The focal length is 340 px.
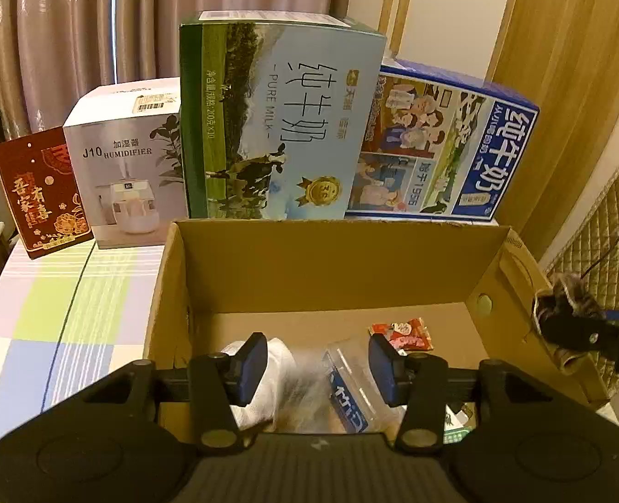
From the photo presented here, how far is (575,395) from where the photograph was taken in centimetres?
21.2

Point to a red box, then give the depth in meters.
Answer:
(38,191), 0.319 meters

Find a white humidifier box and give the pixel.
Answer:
(121, 163)

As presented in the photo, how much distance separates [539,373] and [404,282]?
178 millimetres

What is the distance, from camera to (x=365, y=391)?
0.259 meters

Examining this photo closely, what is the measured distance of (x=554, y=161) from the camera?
631mm

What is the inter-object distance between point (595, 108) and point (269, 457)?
0.912 metres

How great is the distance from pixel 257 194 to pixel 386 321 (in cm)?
21.2

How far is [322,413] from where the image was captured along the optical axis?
0.290 m

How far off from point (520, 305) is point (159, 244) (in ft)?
1.433

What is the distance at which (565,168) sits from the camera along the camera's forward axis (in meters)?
0.657

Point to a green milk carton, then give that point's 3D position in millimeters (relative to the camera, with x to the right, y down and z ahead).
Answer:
(278,118), at (-33, -139, 338)

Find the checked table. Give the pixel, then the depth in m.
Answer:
(53, 314), 0.318 m

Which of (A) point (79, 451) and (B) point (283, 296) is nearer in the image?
(A) point (79, 451)

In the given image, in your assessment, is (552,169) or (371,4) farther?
(371,4)

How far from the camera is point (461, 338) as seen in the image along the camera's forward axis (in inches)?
14.72

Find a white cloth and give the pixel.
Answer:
(278,374)

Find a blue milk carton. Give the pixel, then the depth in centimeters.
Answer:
(443, 145), 44.1 centimeters

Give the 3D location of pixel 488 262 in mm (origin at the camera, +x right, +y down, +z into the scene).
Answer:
(205, 12, 354)

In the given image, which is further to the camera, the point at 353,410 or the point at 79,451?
the point at 353,410

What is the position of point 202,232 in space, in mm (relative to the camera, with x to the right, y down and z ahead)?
(-89, -16, 275)

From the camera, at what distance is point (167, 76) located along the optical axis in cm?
106.3

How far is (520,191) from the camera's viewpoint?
2.209 feet
